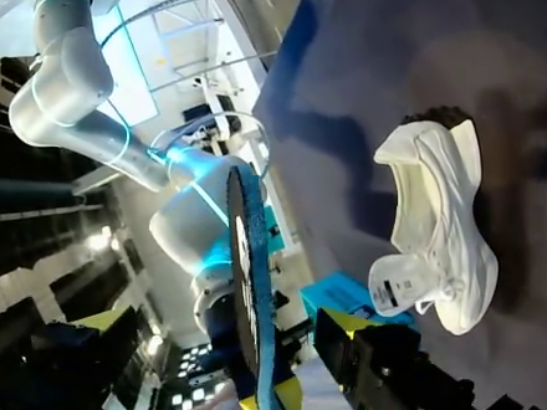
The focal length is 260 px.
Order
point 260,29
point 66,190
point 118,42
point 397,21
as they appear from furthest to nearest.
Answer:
1. point 66,190
2. point 260,29
3. point 118,42
4. point 397,21

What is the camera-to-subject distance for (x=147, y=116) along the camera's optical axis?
1748 millimetres

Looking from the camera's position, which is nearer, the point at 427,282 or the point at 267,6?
the point at 427,282

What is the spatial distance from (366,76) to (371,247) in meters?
0.356

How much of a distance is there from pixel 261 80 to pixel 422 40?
8.781ft

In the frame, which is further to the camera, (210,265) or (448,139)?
(210,265)

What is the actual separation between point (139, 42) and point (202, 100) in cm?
170.9

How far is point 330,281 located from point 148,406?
6197mm

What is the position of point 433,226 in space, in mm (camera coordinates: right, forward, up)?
(199, 280, -25)

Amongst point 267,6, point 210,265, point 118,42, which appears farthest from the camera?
point 267,6

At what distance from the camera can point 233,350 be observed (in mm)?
220

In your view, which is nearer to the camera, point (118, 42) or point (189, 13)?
point (118, 42)

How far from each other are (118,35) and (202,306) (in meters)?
2.058

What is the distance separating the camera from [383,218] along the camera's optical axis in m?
0.477

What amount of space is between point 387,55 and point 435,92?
3.55 inches

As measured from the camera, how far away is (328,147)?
0.580 metres

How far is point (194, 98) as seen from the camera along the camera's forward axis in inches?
164.57

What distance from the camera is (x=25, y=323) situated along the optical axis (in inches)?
91.44

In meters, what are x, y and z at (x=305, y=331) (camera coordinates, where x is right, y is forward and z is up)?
(0.036, 0.241, -0.124)

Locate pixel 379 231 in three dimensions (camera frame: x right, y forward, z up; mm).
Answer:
(217, 502, -52)

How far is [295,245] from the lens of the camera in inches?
63.96

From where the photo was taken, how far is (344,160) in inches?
21.17

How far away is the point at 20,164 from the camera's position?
3.383m
